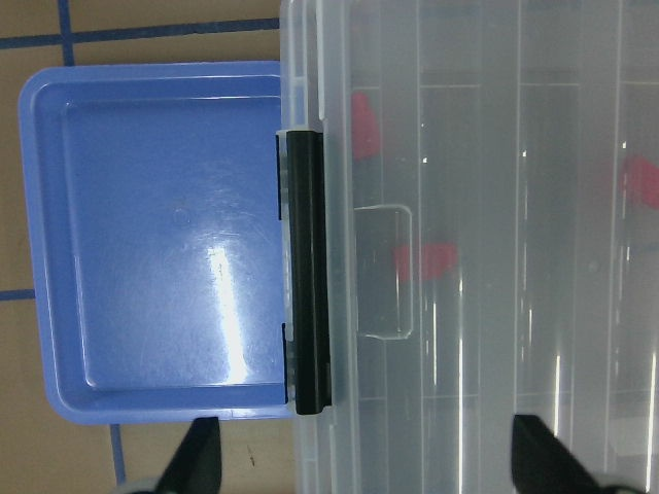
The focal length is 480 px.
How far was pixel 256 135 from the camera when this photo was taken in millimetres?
455

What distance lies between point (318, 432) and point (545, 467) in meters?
0.212

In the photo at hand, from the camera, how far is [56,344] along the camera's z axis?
1.480 ft

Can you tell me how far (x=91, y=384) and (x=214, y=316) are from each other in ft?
0.466

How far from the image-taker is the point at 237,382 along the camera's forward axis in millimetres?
478

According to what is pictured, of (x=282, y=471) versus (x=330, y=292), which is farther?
(x=282, y=471)

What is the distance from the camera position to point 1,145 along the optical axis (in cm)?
45.4

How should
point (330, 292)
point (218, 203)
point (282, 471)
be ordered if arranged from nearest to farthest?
1. point (330, 292)
2. point (218, 203)
3. point (282, 471)

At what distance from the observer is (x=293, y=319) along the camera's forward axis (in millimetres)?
299

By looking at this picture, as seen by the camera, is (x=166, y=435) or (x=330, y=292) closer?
(x=330, y=292)

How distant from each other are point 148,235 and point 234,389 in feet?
0.572

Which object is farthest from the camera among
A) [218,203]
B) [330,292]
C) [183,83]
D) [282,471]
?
[282,471]

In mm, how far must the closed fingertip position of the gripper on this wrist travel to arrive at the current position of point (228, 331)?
334

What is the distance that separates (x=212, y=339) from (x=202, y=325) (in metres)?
0.017

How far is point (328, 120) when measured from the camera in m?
0.293

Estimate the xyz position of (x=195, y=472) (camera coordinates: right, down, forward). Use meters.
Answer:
(-0.034, 0.056, 0.117)

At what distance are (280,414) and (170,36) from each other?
0.375m

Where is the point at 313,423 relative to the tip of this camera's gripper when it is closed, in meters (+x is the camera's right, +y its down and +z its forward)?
(-0.025, 0.057, 0.149)

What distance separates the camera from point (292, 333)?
0.993 ft

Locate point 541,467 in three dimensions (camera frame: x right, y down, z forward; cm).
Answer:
(5.4, 5.8, 12.5)

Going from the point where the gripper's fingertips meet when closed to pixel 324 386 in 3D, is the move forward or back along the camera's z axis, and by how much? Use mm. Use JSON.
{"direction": "forward", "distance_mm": 145}

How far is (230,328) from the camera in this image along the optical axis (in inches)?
18.60

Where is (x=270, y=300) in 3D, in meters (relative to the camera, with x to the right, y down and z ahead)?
(-0.063, 0.053, 0.470)

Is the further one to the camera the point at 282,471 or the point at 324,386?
the point at 282,471

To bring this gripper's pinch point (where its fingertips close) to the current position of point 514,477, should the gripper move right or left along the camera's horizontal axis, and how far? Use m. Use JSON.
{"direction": "right", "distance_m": 0.043}

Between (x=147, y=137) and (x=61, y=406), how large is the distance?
269mm

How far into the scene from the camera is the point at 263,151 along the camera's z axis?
45.6cm
